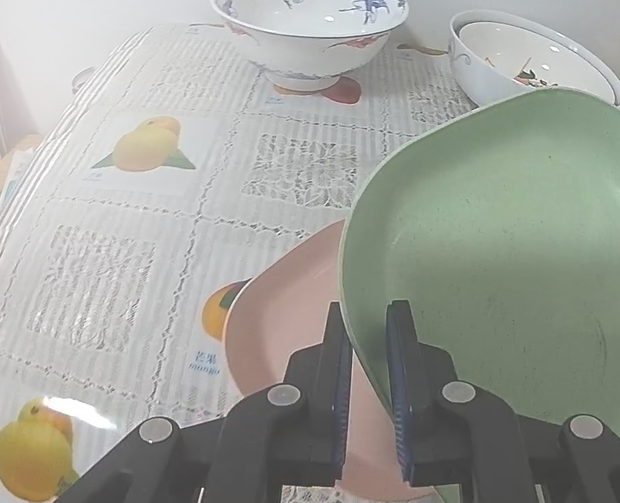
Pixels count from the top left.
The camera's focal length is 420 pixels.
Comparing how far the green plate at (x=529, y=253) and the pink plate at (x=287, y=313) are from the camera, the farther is the pink plate.
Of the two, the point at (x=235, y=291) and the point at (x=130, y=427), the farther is the point at (x=235, y=291).
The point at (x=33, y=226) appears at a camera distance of 25.4 cm.
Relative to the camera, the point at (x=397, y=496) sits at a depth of 16.6 cm.
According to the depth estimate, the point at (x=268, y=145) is 31.2 cm from the camera.
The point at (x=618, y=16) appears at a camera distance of 34.7 cm.
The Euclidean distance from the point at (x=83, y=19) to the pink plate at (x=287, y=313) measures 48.5 cm.
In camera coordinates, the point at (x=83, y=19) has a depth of 42.6 cm.
